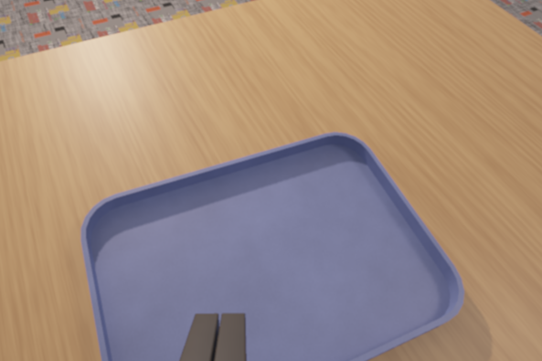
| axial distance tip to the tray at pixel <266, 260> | 3.6 inches |
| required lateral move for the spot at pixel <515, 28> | right |
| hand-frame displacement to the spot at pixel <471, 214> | 6.5 inches to the right; 0.2 inches up; 5.2 inches forward |
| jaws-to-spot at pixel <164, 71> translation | 2.7 inches to the left; 4.1 inches up; 8.6 inches forward |
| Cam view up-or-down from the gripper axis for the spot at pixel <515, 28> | up |
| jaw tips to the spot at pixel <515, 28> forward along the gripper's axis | 12.2 inches |
